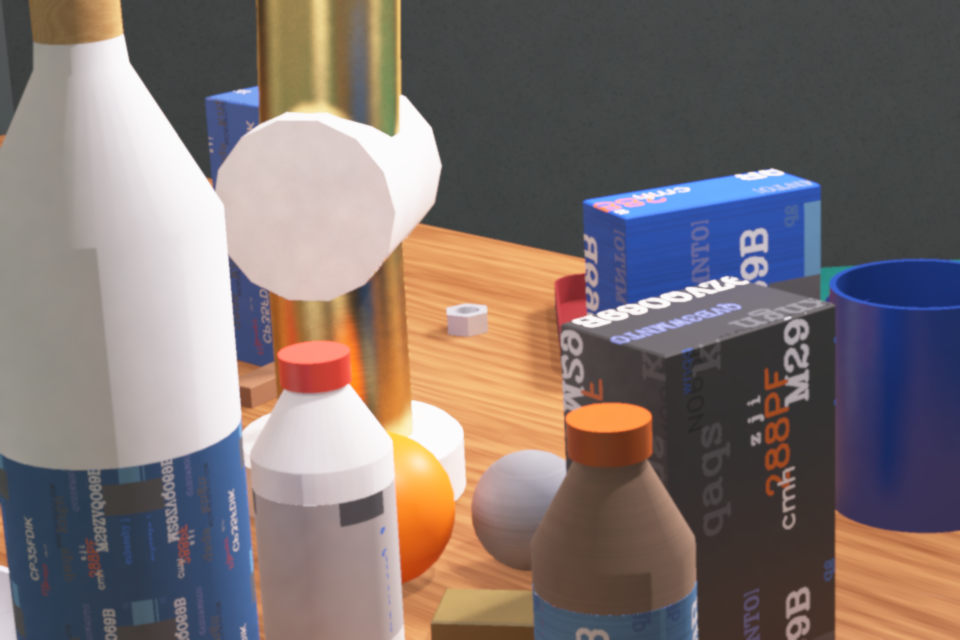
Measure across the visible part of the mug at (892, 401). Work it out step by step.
True size ≈ 13.9 cm
Opposite edges: (892, 260), (892, 530)
Apparent size = 530 - 260 = 270 px
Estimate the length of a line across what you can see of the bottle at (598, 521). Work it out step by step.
True size ≈ 5.0 cm
Opposite edges: (541, 521), (684, 521)
Apparent size = 684 - 541 = 143 px
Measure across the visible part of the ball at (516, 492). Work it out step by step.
True size ≈ 5.2 cm
Opposite edges: (493, 557), (531, 450)
Apparent size = √((531 - 493)² + (557 - 450)²) = 114 px
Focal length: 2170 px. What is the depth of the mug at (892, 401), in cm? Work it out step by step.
Distance from the camera = focal length · true size / apparent size = 2170 · 13.9 / 270 = 111.7 cm
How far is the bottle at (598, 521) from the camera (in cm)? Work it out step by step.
Distance from the camera = focal length · true size / apparent size = 2170 · 5.0 / 143 = 75.9 cm
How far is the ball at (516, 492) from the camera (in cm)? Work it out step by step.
Distance from the camera = focal length · true size / apparent size = 2170 · 5.2 / 114 = 99.0 cm
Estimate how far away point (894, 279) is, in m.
1.093
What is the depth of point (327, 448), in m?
0.888
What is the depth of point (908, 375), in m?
1.021
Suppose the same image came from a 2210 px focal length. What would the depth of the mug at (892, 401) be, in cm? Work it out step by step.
Distance from the camera = focal length · true size / apparent size = 2210 · 13.9 / 270 = 113.8 cm
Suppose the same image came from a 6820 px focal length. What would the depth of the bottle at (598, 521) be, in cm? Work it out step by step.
Distance from the camera = focal length · true size / apparent size = 6820 · 5.0 / 143 = 238.5 cm
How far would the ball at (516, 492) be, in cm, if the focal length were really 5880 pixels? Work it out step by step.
Distance from the camera = focal length · true size / apparent size = 5880 · 5.2 / 114 = 268.2 cm
